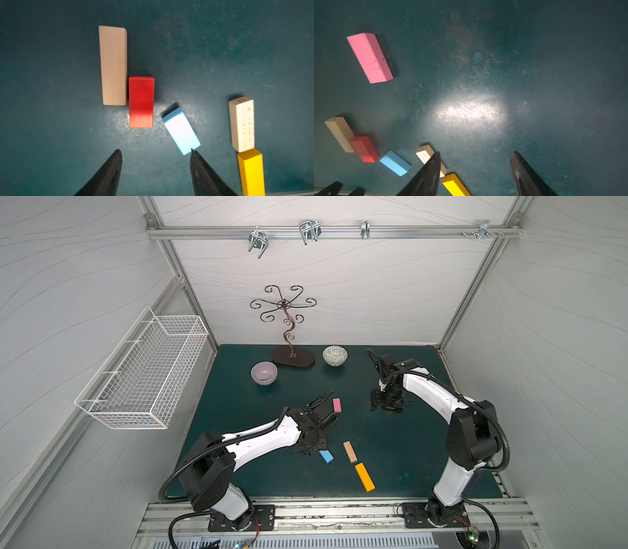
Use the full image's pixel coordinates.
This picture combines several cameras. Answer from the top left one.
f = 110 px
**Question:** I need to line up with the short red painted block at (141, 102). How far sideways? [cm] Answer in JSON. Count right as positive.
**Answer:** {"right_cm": -1.5}

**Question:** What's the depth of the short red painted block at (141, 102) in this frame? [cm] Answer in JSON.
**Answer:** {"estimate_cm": 11.8}

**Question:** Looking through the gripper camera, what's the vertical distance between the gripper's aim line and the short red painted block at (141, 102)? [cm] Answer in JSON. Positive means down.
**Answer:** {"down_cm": -2.9}

